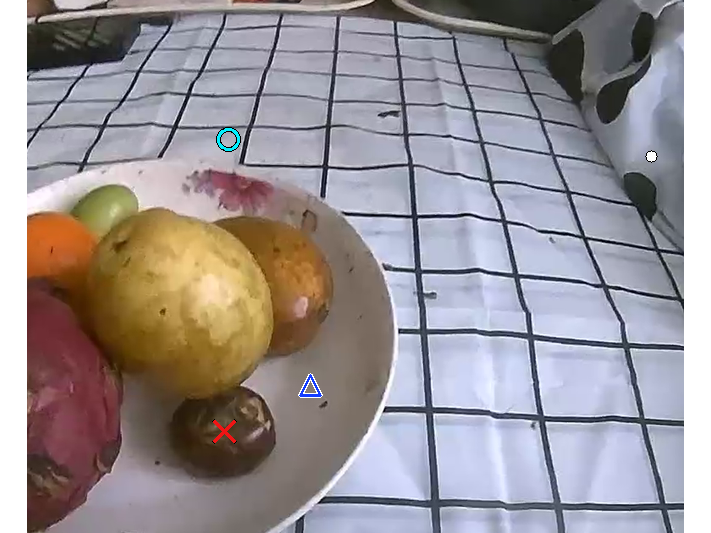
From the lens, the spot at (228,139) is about 0.368 metres away.
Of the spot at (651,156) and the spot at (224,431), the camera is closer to the spot at (224,431).
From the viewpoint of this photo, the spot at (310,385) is 0.230 metres away.
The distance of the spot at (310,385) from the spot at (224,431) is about 0.043 metres.
